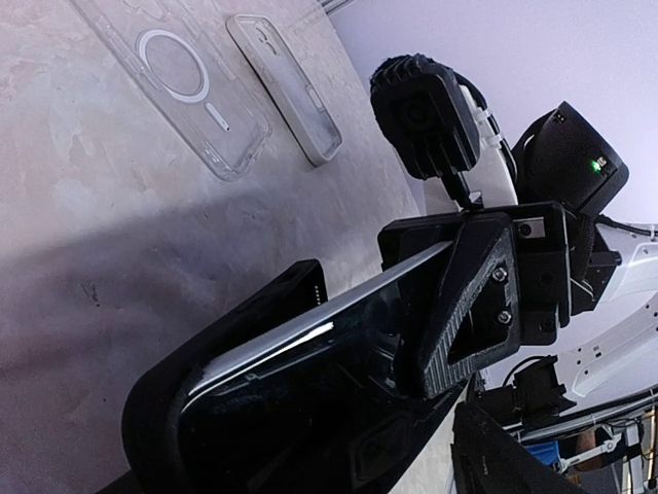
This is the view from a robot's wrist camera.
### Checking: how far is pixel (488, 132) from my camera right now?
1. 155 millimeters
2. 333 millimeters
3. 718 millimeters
1

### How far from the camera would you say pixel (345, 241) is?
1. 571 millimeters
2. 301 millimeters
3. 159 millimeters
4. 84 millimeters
2

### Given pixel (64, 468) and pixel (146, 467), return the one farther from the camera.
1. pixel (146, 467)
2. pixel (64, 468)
2

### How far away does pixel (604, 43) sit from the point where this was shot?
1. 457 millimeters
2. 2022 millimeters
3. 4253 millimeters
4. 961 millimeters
1

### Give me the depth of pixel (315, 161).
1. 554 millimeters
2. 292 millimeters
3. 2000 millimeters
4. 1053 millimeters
2

